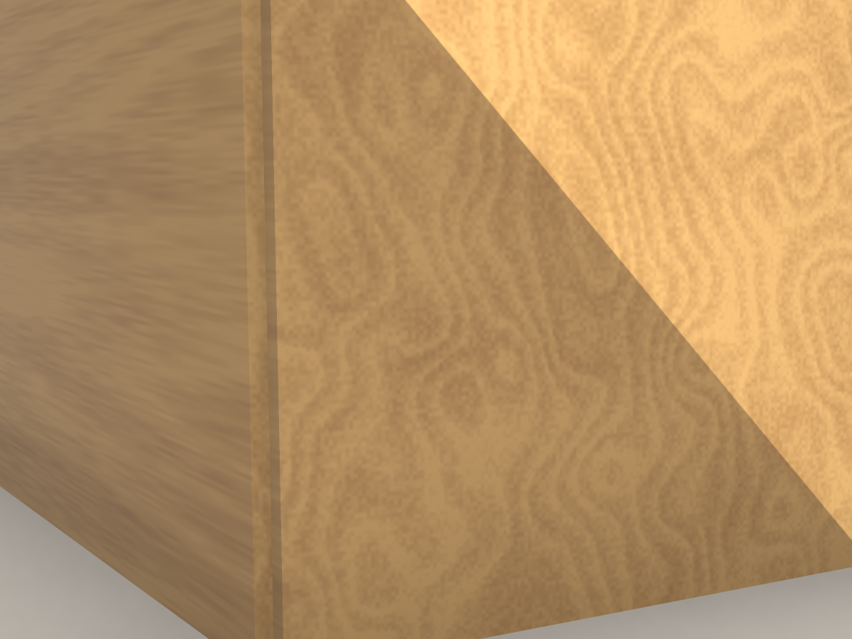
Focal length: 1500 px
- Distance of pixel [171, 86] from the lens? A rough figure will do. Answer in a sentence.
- The distance from the camera to pixel [171, 86] is 279 millimetres.
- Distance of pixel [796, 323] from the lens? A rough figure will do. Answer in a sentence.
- The distance from the camera to pixel [796, 323] is 311 millimetres.
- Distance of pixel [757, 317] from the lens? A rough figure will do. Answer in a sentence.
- The distance from the camera to pixel [757, 317] is 305 millimetres.
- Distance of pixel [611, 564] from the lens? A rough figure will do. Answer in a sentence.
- The distance from the camera to pixel [611, 564] is 292 millimetres.
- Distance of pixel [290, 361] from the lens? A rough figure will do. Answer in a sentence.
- The distance from the camera to pixel [290, 361] is 254 millimetres.
